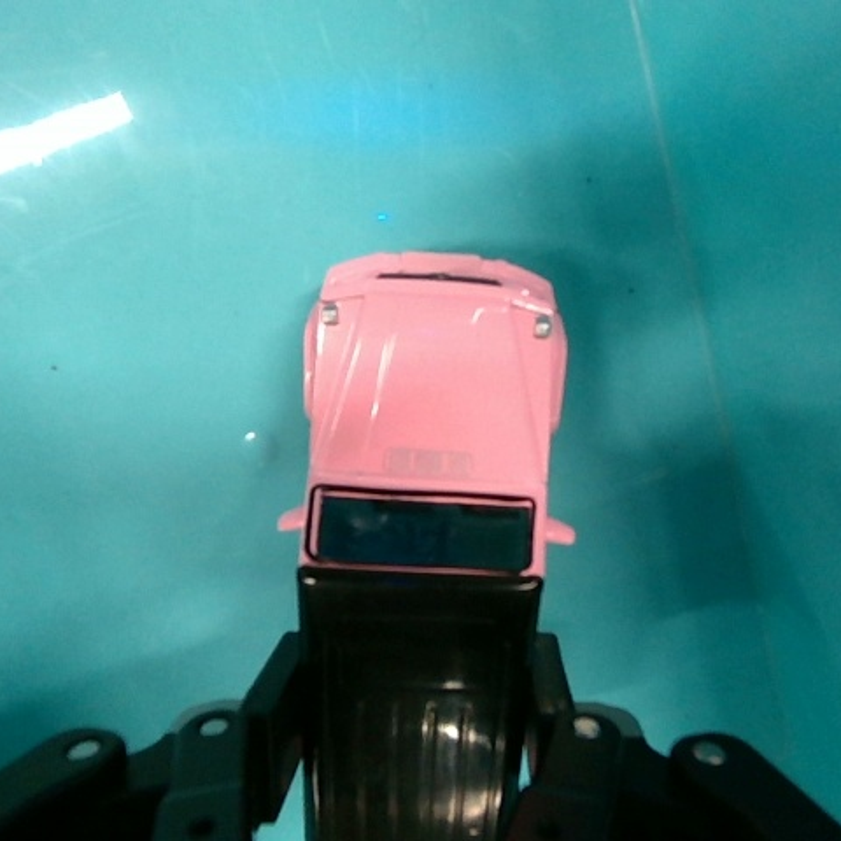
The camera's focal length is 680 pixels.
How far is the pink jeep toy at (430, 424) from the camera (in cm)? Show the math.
Actual size ~ 6.0 cm
Edge pixels: (424, 570), (438, 254)
Size in pixels = sqrt((438 - 424)**2 + (570 - 254)**2) = 316 px
Depth = focal length * actual size / size in pixels = 680 * 6.0 / 316 = 12.9 cm
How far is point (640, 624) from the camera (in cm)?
19.4
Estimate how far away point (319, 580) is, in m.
0.12
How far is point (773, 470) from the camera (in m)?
0.16
